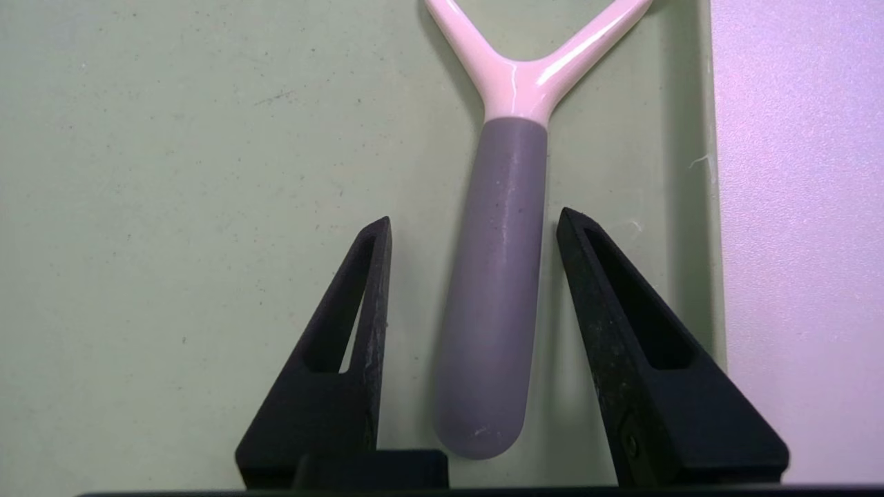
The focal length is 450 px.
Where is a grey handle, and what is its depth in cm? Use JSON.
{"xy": [486, 342], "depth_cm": 10.7}
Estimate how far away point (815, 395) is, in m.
0.13
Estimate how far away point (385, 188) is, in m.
0.15
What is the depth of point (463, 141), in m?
0.15
